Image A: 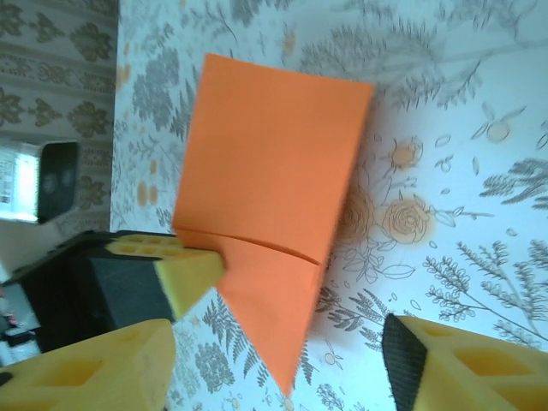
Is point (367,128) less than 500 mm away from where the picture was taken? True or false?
true
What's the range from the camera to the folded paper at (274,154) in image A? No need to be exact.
~186 mm
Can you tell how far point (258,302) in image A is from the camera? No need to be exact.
~205 mm
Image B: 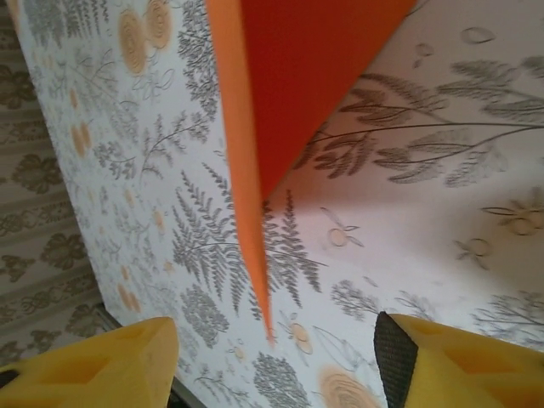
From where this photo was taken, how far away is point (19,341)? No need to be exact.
~555 mm
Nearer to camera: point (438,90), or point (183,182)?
point (438,90)
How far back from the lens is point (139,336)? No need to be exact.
~77 mm
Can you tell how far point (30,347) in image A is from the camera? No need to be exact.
~149 mm
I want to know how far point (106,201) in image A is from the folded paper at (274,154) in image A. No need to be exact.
~602 mm
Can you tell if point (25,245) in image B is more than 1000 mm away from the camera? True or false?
false
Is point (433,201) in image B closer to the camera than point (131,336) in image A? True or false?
false
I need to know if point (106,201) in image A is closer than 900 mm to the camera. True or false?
true
